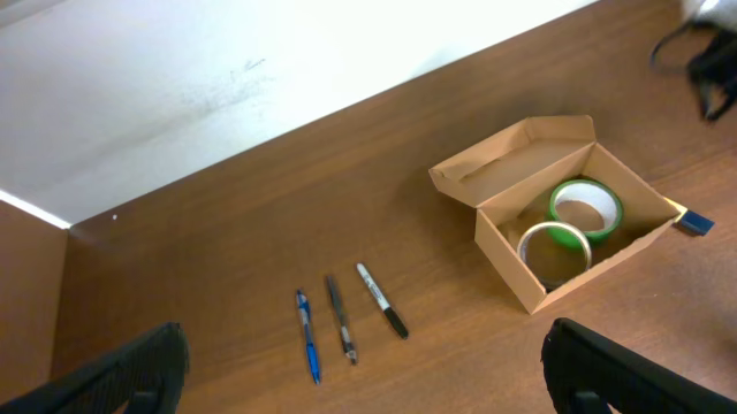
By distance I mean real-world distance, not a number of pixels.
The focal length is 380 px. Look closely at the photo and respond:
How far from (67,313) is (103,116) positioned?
361 millimetres

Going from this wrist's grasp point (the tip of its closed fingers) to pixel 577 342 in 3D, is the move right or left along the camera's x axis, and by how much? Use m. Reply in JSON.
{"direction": "right", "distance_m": 0.046}

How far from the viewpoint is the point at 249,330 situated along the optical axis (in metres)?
0.58

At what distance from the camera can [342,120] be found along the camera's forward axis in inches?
30.00

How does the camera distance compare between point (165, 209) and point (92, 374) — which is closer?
point (92, 374)

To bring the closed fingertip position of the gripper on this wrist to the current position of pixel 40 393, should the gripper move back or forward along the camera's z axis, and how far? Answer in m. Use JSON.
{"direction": "back", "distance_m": 0.035}

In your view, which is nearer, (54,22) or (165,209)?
(54,22)

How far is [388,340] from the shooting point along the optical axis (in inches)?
20.82

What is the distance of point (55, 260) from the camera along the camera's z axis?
0.71 m

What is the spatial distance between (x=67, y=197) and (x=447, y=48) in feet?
2.63

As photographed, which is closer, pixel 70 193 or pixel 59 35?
pixel 59 35

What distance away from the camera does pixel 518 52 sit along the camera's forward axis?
756mm

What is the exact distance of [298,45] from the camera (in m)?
0.64

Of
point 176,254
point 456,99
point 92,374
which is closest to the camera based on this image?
point 92,374

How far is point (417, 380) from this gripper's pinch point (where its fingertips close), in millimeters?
452

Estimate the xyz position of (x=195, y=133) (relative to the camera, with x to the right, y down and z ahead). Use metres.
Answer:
(-0.330, -0.140, 0.706)

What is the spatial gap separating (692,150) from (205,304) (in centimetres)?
81.6

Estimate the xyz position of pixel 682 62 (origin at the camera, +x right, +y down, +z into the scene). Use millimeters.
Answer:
(561, -260, 662)

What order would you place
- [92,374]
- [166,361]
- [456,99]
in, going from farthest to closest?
[456,99], [166,361], [92,374]

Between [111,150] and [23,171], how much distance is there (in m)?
0.14

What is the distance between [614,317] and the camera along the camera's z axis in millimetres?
483

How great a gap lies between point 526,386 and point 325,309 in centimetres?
29.4

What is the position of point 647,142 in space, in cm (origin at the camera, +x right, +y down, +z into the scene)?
(45.0, -10.6, 59.7)

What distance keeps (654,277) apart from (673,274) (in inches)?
0.93

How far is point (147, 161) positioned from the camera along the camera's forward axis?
718mm

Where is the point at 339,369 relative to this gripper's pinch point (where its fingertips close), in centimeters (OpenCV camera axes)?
(-4.1, 19.4, 42.8)

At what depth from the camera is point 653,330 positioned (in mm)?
467
